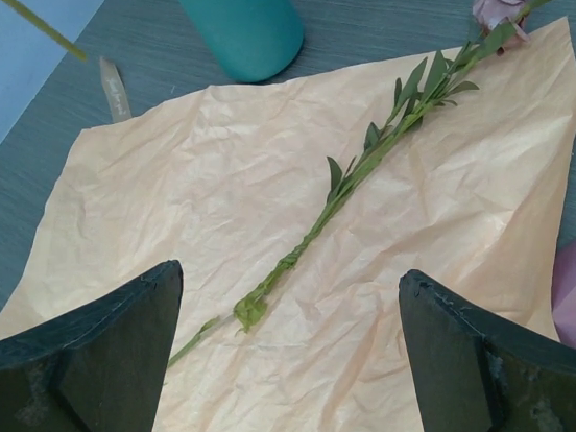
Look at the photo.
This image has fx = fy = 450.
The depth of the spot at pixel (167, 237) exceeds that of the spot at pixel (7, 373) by 384 mm.
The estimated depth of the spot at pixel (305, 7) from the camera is 512 mm.
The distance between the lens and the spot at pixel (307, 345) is 351 mm.
